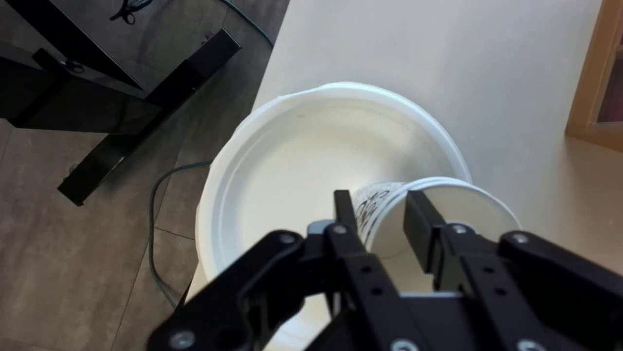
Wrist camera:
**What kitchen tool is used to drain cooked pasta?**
A colander

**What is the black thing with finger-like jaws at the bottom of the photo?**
A robot gripper

**Which object has the greater depth, the spot at (52, 125) or the white plate at (292, 146)? Answer in a sentence.**
The spot at (52, 125) is the more distant one.

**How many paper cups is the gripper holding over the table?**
There looks to be one cup, though it may be a stack with more than one rim.

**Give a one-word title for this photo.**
Gripping

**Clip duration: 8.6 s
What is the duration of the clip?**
The clip lasts 8.6 s.

